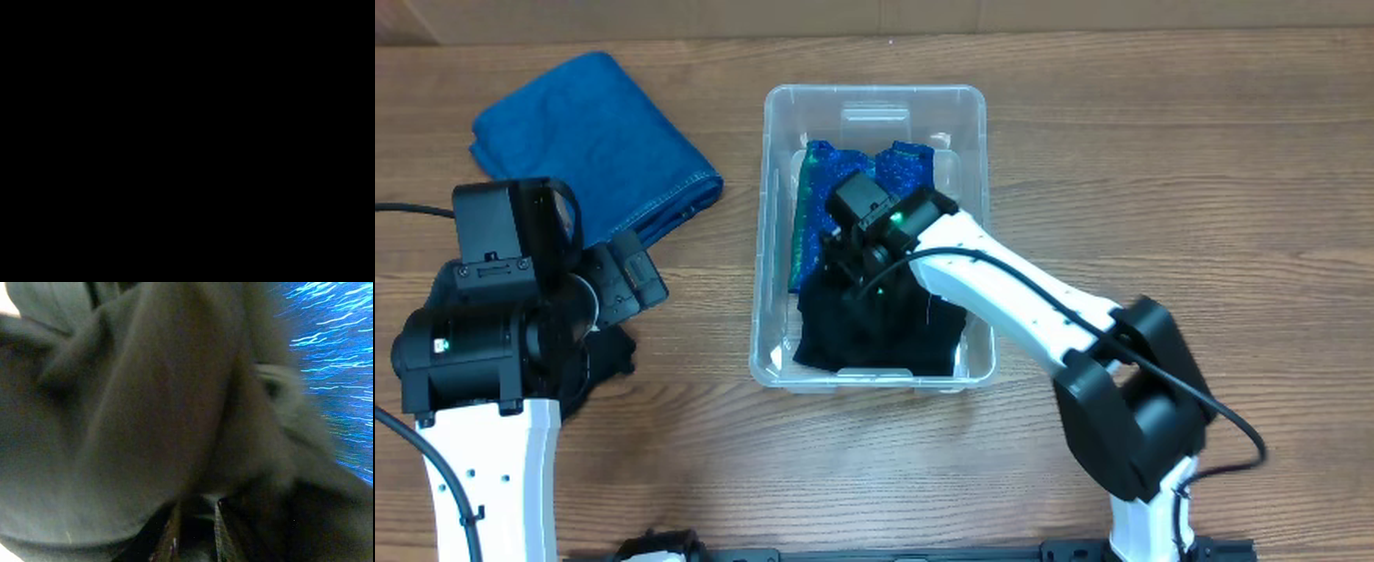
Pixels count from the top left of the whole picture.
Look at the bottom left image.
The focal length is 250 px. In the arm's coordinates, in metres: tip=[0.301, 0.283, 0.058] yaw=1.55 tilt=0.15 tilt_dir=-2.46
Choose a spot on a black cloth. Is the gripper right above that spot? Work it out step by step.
Black cloth: at (122, 414)
Spot straight below the gripper: (200, 490)
Gap right in the image ≈ -0.035 m
Gap up in the image ≈ 0.031 m
Image right, in the arm's axes = (cos(yaw), sin(yaw)) = (cos(1.55), sin(1.55)) = (0.021, 1.000)
Image up, in the arm's axes = (-sin(yaw), cos(yaw)) = (-1.000, 0.021)
Move = gap right × image right + gap up × image up = -0.035 × (0.021, 1.000) + 0.031 × (-1.000, 0.021) = (-0.032, -0.034) m
New position = tip + move = (0.301, 0.283) + (-0.032, -0.034) = (0.269, 0.249) m
Distance to move = √((-0.032)² + (-0.034)²) = 0.047 m
Lined up (within 0.02 m)? 0.047 ≥ 0.02, so no
